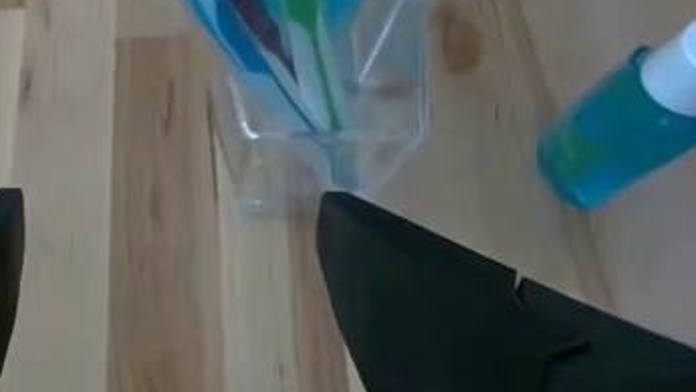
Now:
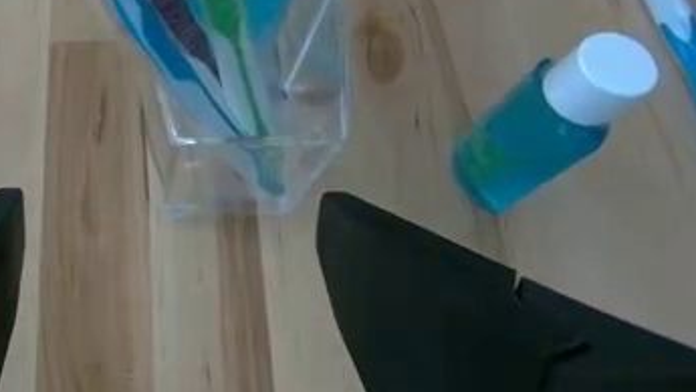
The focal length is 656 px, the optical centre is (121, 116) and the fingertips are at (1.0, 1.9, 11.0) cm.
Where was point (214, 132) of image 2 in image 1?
[286, 126]
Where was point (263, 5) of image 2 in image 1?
out of view
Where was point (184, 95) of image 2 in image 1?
[257, 89]
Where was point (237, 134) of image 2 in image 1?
[310, 128]
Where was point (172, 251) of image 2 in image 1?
[242, 247]
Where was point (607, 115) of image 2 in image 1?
out of view
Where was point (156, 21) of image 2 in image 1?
[230, 13]
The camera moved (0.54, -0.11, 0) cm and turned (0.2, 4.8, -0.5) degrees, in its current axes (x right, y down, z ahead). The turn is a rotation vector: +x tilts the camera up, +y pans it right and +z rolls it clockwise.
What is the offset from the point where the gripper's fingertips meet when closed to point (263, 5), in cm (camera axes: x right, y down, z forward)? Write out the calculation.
In image 1: out of view, so can't triangulate
Estimated depth ≈ 24.3 cm
Right of the camera = (x - centre x) * depth / focal length = (263 - 121) * 24.3 / 656 = 5.3 cm
Down from the camera = (y - centre y) * depth / focal length = (5 - 116) * 24.3 / 656 = -4.1 cm
Offset = (right, down, depth) - fingertips = (5.3, -4.1, 24.3) - (1.0, 1.9, 11.0) = (4.3, -6.0, 13.3) cm
Between the fingers? no
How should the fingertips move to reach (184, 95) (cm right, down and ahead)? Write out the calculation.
In image 1: (257, 89)
Lens distortion: small
Without the rotation = (257, 89) rotated by (-0.2, -4.8, 0.5) degrees = (201, 93)
Parallax in x = 201 - 184 = 17 px
Pixels from centre = 201 - 121 = 80 px
Depth = (focal length * move right - pixels from centre * move ahead) / parallax = (656 * 0.54 - 80 * 0) / 17 = (354.24 - 0) / 17 = 354.24 / 17 = 20.8 cm
Right of the camera = (x - centre x) * depth / focal length = (184 - 121) * 20.8 / 656 = 2.0 cm
Down from the camera = (y - centre y) * depth / focal length = (95 - 116) * 20.8 / 656 = -0.7 cm
Offset = (right, down, depth) - fingertips = (2.0, -0.7, 20.8) - (1.0, 1.9, 11.0) = (1.0, -2.6, 9.8) cm
Between the fingers? no
